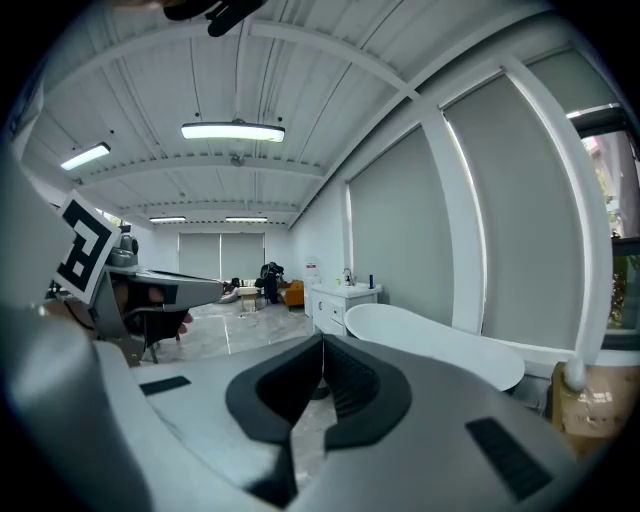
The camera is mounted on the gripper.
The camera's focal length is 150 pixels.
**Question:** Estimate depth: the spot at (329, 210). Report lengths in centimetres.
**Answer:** 284.2 centimetres

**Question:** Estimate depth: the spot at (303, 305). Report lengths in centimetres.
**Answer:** 400.6 centimetres

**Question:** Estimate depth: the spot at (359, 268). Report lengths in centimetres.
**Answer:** 229.7 centimetres

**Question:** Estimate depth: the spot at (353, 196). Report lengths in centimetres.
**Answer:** 237.2 centimetres

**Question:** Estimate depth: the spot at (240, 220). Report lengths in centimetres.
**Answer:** 396.5 centimetres

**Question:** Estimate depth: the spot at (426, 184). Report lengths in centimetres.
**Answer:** 122.5 centimetres

